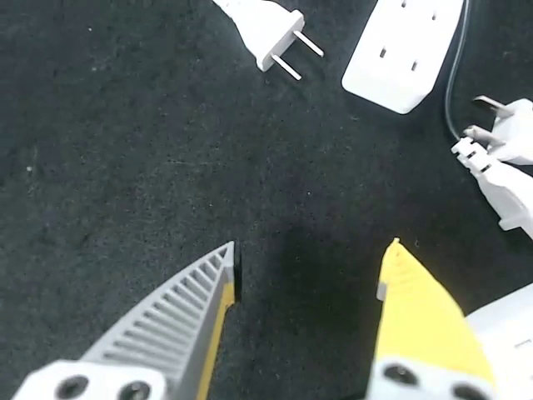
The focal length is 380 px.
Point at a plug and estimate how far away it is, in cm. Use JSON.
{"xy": [510, 141], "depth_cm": 14.1}
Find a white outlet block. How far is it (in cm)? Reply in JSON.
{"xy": [395, 66], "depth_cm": 13.3}
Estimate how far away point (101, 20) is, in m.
0.159
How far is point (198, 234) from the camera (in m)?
0.153
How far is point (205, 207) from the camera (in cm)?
15.4
